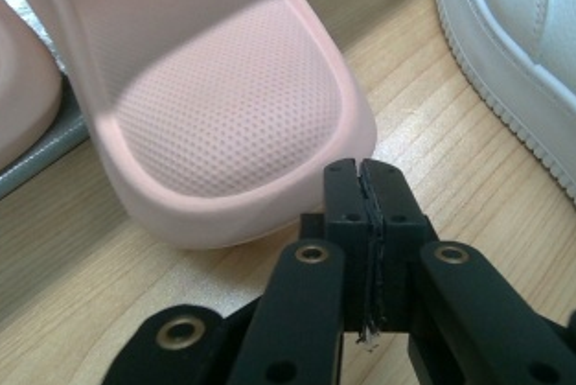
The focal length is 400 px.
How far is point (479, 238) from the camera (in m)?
0.153
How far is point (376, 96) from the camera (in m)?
0.180
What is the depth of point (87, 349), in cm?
13.3
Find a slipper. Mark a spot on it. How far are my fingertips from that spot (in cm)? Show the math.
Where the fingertips would meet: at (350, 181), depth ≈ 10.8 cm
Slipper: at (225, 109), depth ≈ 11.8 cm
Forward = object depth − fingertip depth = 11.8 − 10.8 = 1.0 cm
Right of the fingertips ≈ -3.7 cm
Down from the fingertips ≈ -2.2 cm
Total distance = √(forward² + right² + down²) = √(1.0² + (-3.7)² + (-2.2)²) = 4.4 cm
